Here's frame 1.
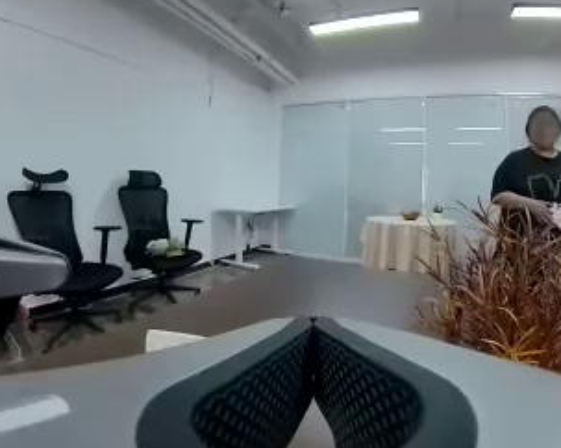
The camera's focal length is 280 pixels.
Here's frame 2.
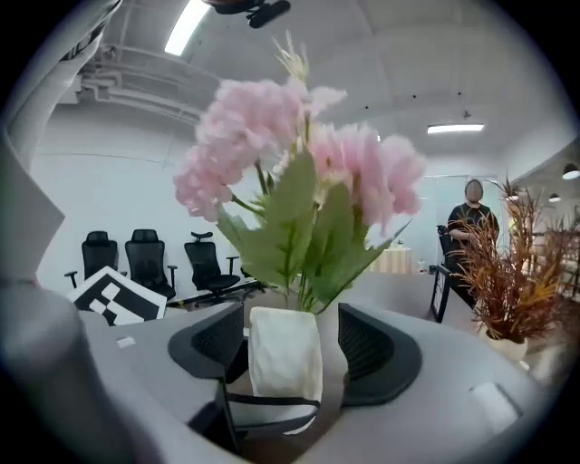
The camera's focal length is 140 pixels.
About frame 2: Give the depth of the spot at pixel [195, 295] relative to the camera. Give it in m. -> 1.78 m.
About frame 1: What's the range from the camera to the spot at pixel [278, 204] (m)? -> About 4.35 m.
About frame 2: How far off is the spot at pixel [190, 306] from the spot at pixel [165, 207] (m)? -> Around 1.48 m, point to point.
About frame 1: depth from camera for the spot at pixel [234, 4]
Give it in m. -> Approximately 2.94 m.
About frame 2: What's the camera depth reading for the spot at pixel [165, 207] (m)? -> Estimated at 1.53 m.
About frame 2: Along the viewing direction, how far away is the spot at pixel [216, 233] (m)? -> Maybe 2.15 m.
